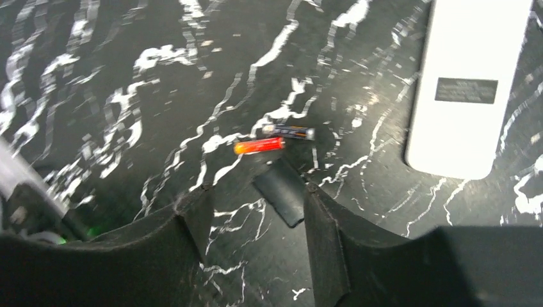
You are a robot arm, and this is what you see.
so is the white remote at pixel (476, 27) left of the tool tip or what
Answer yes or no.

No.

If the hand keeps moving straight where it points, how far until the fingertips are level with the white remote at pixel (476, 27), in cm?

Approx. 9.8cm.

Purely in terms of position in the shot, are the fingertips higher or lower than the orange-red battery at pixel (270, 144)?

Lower.

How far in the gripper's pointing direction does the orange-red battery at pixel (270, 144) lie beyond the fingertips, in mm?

Approx. 78mm.

